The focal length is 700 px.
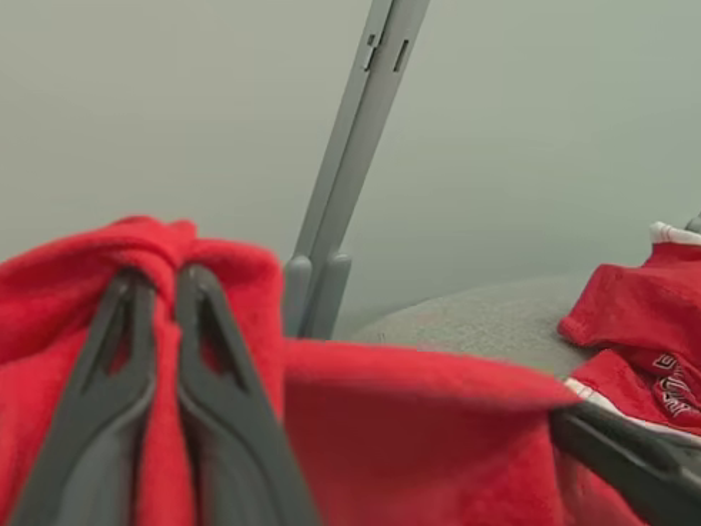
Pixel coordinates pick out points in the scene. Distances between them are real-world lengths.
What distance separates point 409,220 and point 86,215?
46.1cm

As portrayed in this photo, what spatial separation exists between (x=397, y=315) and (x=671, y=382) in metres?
0.188

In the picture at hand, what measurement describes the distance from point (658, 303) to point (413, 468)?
424 millimetres

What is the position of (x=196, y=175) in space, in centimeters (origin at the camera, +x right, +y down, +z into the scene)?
(-14.6, -8.7, 67.4)

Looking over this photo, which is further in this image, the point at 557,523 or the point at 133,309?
the point at 557,523

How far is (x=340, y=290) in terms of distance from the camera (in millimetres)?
909

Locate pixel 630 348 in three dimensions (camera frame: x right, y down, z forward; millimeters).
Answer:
(181, 57, 538)

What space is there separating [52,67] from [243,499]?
1.727 feet

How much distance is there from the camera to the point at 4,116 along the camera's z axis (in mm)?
503

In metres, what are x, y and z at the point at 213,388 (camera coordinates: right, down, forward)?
(-0.015, 0.014, 0.079)

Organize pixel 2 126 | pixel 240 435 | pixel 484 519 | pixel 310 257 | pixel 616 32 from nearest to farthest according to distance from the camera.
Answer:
1. pixel 240 435
2. pixel 484 519
3. pixel 2 126
4. pixel 310 257
5. pixel 616 32

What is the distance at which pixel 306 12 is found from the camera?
668mm

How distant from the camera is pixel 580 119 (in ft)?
3.568

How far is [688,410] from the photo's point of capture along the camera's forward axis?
0.494 m

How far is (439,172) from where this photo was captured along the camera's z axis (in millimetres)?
937

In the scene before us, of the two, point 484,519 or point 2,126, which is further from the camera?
point 2,126

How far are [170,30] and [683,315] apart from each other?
16.71 inches

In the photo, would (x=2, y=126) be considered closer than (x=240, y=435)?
No

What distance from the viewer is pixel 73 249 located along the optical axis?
9.1cm

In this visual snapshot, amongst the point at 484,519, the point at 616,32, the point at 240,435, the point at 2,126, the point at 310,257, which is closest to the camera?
the point at 240,435

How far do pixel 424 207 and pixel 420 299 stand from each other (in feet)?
0.541

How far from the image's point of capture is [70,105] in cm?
54.0

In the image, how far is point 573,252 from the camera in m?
1.303
